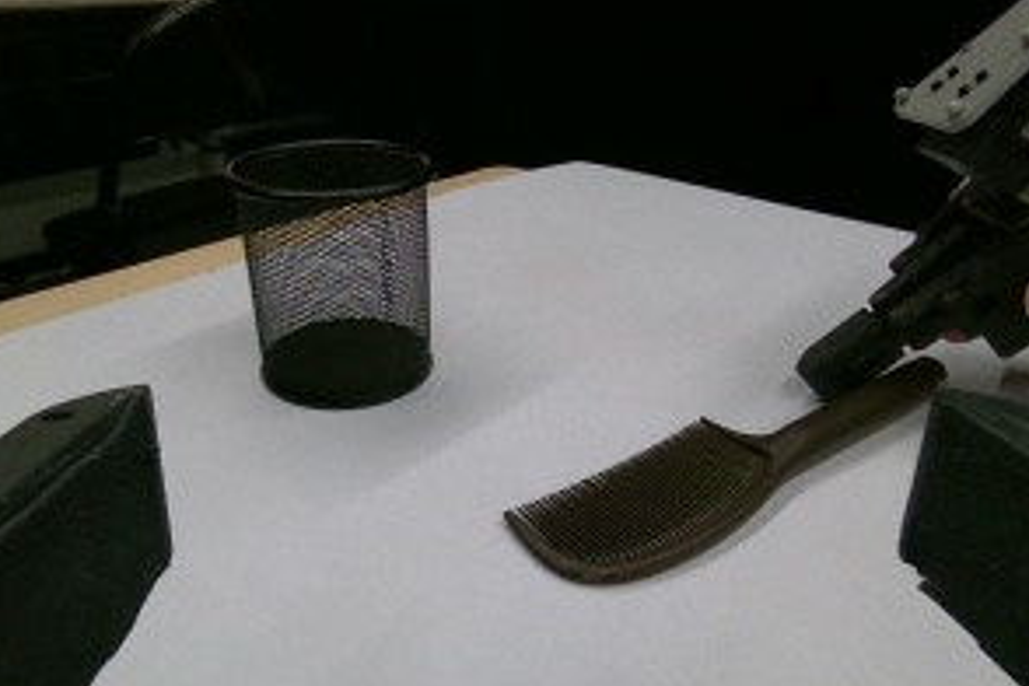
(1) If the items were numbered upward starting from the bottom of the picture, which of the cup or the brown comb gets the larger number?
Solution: the cup
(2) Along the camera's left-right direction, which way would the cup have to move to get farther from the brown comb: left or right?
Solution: left
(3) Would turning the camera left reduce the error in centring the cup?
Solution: yes
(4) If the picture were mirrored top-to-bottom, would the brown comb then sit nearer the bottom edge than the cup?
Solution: no
